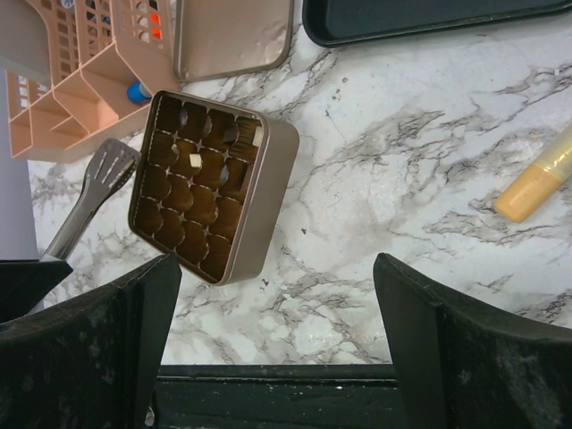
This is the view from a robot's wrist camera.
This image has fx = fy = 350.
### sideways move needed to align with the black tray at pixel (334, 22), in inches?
right by 2.1 in

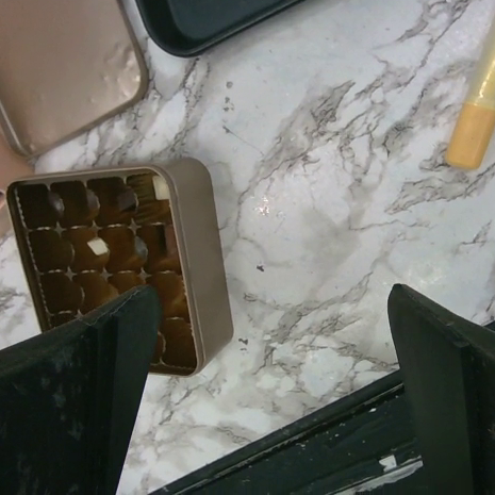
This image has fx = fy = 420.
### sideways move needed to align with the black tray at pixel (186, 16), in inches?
left by 2.9 in

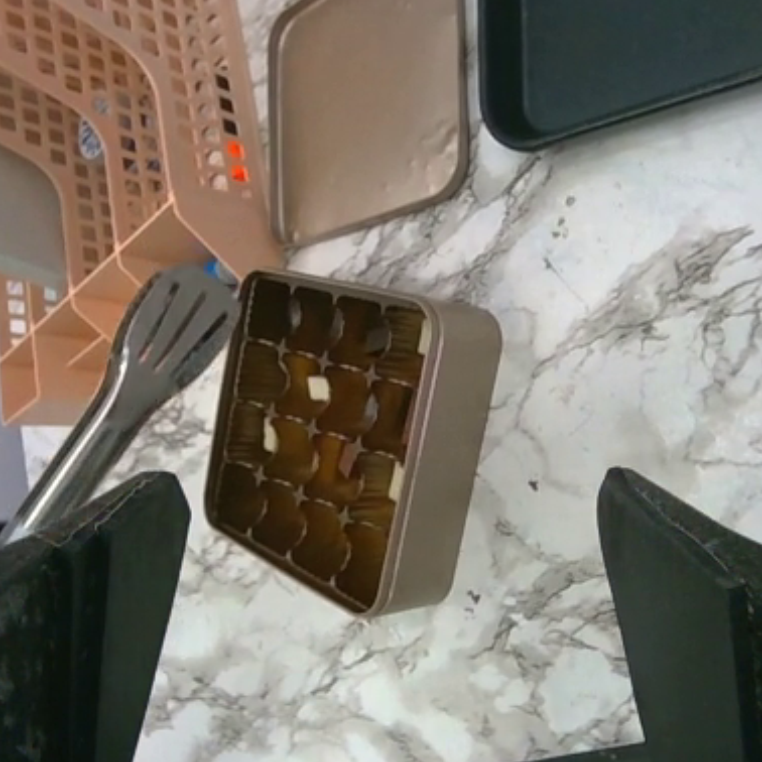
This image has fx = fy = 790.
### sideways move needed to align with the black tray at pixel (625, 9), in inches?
right by 4.6 in

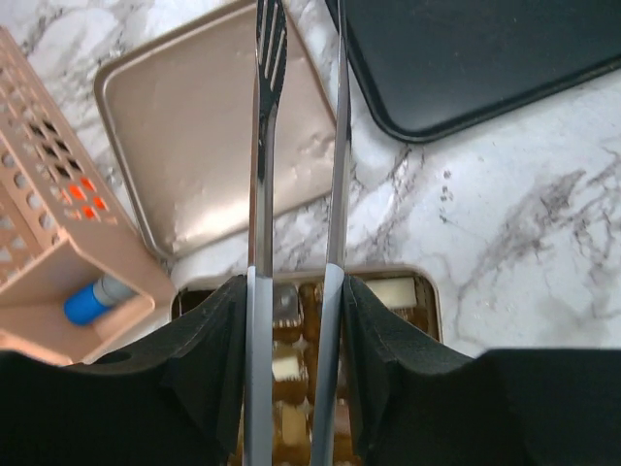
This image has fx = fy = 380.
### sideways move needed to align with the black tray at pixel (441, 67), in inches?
right by 4.3 in

